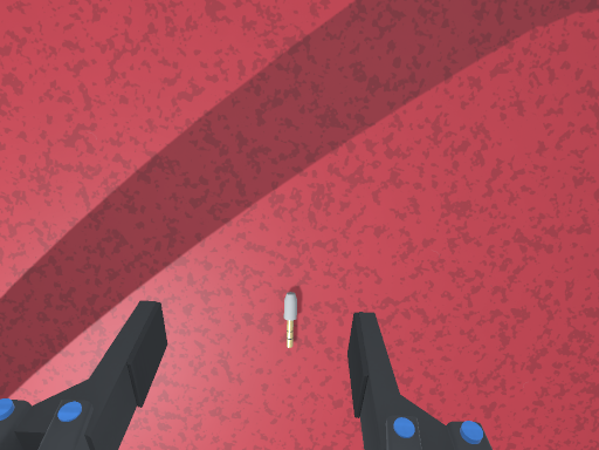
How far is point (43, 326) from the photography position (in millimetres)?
389

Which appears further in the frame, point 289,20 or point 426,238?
point 426,238

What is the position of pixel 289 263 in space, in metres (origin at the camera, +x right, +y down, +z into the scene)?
(-0.010, 0.037, 0.378)

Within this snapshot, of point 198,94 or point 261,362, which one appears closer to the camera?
point 198,94

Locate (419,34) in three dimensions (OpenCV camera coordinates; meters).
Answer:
(0.106, -0.168, 0.344)

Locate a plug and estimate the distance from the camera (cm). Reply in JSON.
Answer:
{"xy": [290, 315], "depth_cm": 37.3}

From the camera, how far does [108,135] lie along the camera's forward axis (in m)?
0.359

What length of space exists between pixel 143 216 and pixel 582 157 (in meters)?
0.414

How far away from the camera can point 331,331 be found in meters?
0.388

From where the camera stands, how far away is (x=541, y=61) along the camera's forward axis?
1.140 feet

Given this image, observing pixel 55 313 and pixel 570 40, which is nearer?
pixel 570 40

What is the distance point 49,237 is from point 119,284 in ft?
0.260

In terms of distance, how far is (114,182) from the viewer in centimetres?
36.6

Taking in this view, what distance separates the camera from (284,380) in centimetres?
39.7

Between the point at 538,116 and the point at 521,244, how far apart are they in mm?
119

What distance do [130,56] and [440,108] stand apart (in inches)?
11.13

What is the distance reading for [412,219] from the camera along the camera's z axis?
37.0 centimetres

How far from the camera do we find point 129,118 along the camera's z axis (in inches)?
14.04
